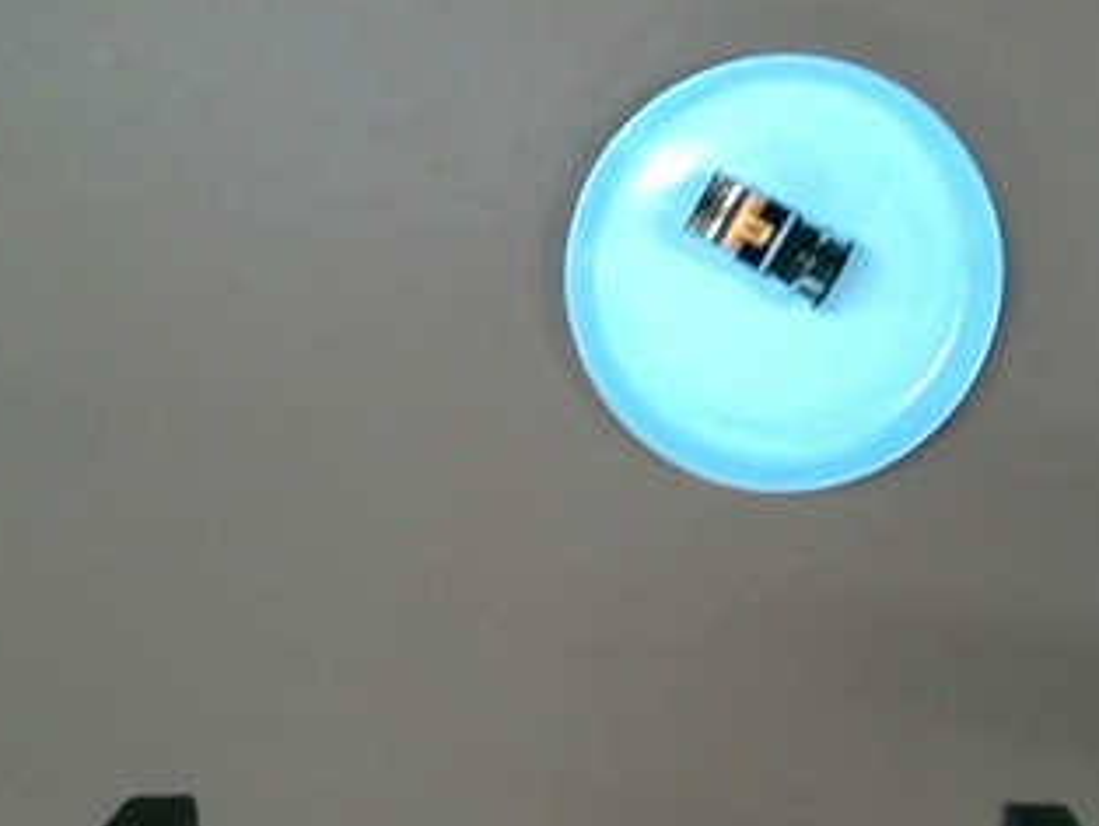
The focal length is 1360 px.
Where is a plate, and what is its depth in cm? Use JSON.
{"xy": [782, 407], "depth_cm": 59.4}
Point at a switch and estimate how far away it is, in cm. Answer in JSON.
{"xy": [775, 236], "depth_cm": 55.9}
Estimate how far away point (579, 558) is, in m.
0.612
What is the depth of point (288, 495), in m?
0.619
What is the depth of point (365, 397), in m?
0.612
